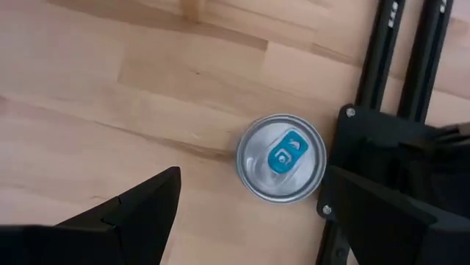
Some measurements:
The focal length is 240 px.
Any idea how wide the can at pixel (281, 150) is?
roughly 0.095 m
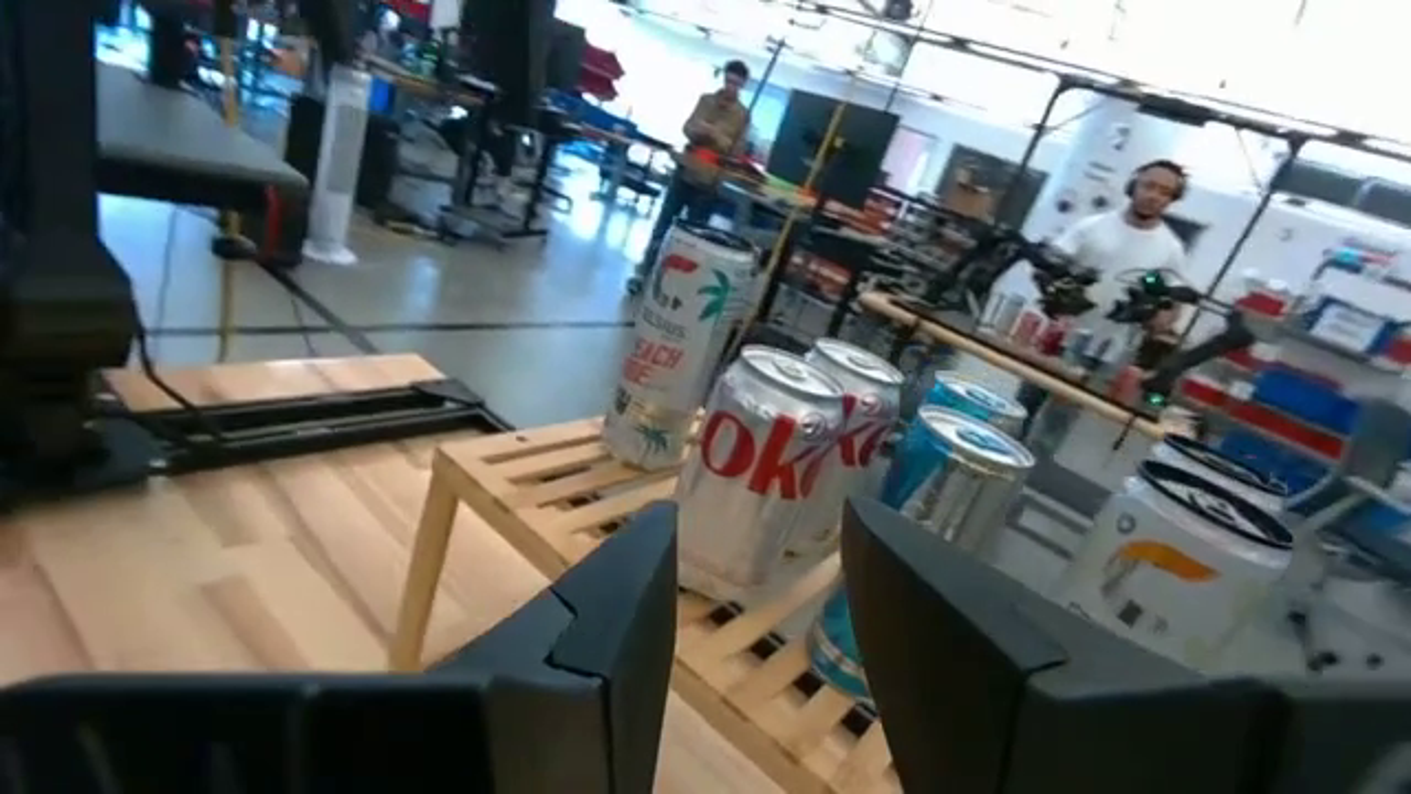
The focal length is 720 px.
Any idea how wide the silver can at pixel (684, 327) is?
roughly 0.052 m
